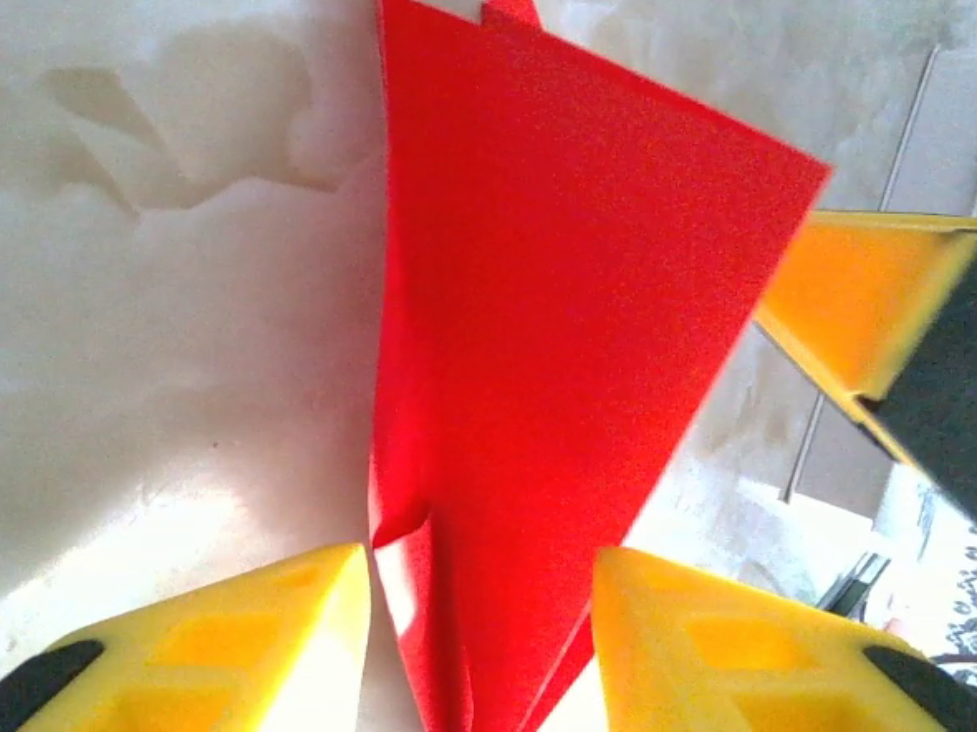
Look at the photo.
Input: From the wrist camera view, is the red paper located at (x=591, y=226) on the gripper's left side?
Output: No.
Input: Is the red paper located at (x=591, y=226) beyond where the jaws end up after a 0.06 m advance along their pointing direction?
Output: No.
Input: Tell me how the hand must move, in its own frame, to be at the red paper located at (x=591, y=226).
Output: 0.016 m to the right, 0.045 m up, 0.026 m forward.
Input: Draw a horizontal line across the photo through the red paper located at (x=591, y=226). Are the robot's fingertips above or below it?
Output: Below.
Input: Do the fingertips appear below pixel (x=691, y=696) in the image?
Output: No.
